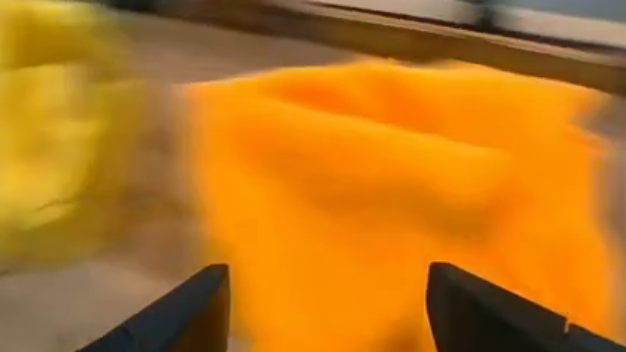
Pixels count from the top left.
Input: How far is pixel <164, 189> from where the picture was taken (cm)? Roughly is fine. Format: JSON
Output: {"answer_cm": 34}
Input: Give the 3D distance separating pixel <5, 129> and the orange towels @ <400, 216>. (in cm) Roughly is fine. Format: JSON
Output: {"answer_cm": 21}
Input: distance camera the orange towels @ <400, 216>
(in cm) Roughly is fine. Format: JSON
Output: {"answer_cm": 21}
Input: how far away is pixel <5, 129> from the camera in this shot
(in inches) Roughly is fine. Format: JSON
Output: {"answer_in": 10}
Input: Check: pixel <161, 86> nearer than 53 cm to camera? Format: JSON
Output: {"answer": true}
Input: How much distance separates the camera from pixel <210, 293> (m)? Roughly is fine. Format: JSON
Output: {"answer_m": 0.08}
